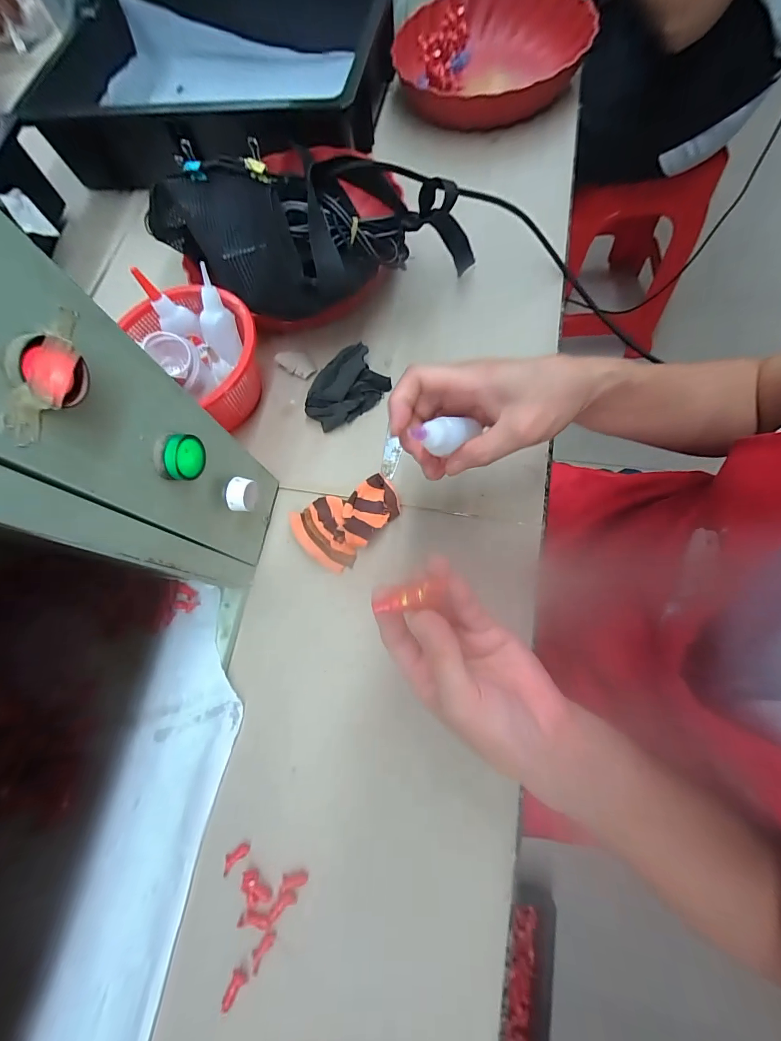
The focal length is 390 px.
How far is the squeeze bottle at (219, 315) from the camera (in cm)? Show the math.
Opposite edges: (200, 261), (231, 369)
Actual span ≈ 10.6 cm
Apparent span = √((231 − 200)² + (369 − 261)²) = 112 px
Depth = focal length × actual span / apparent span = 390 × 10.6 / 112 = 36.9 cm
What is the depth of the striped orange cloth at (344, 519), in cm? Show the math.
Opposite edges: (300, 547), (396, 492)
Actual span ≈ 9.9 cm
Apparent span = √((396 − 300)² + (547 − 492)²) = 111 px
Depth = focal length × actual span / apparent span = 390 × 9.9 / 111 = 34.8 cm
